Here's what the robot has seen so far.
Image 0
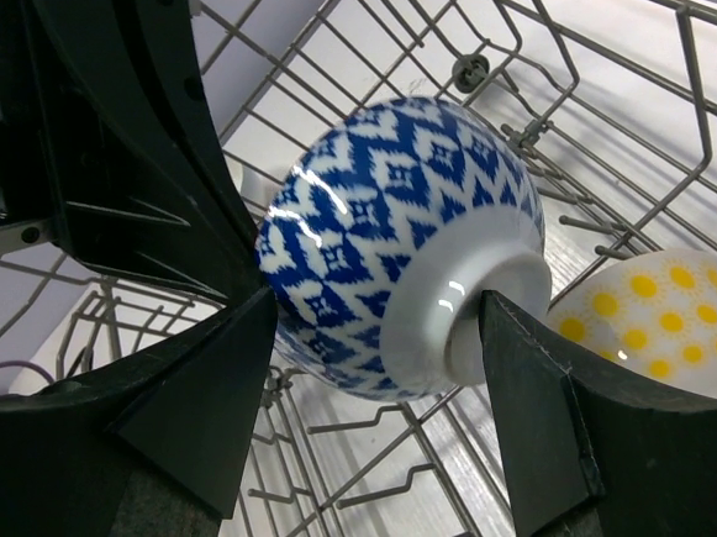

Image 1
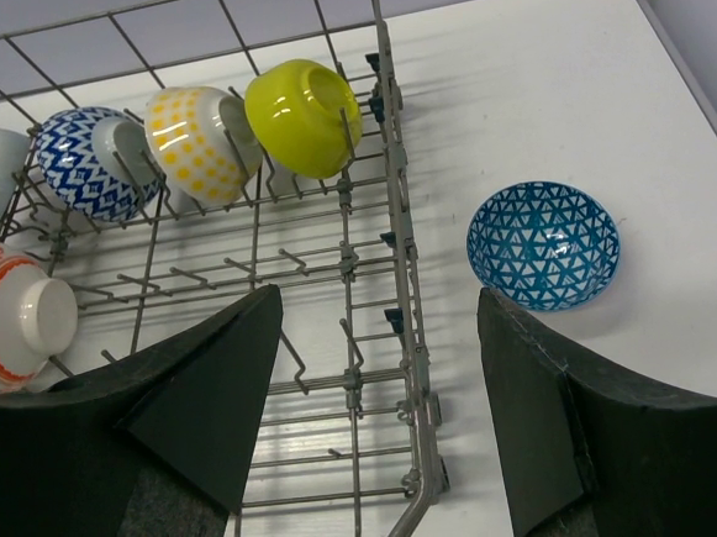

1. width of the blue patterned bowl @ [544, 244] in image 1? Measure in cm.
11.7
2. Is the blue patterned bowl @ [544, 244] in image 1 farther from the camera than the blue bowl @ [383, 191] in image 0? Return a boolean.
true
